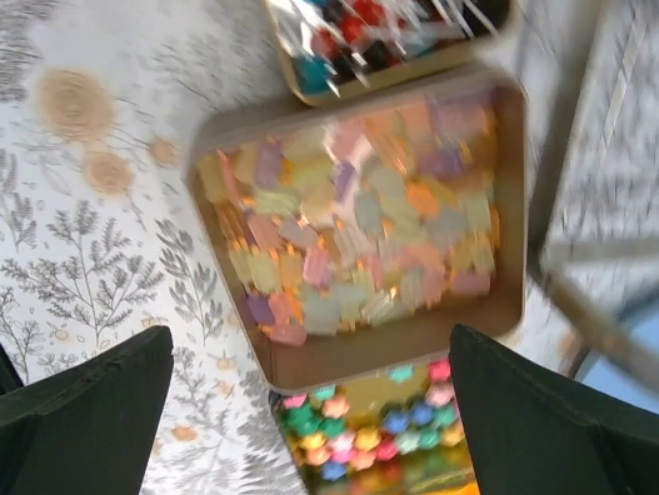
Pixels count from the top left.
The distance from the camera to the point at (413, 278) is 36.3 centimeters.
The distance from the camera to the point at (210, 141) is 24.8 centimeters.
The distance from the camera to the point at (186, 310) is 36.1 centimeters.
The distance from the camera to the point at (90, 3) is 25.5 centimeters.
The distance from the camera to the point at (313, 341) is 37.9 centimeters.
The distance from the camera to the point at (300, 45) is 26.9 centimeters.
